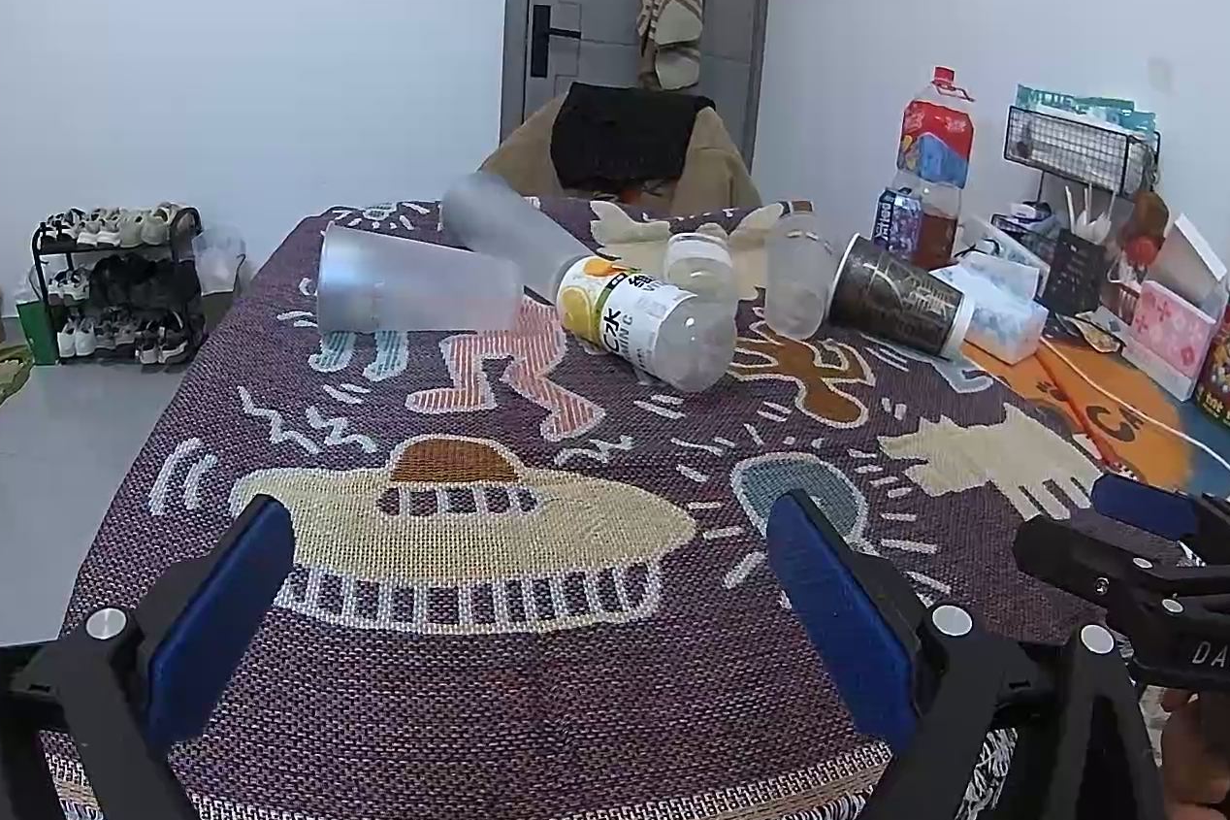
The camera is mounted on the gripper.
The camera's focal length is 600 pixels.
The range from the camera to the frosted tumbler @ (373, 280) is 422 millimetres.
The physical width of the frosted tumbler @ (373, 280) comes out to 67 millimetres.
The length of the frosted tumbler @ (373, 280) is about 153 millimetres.
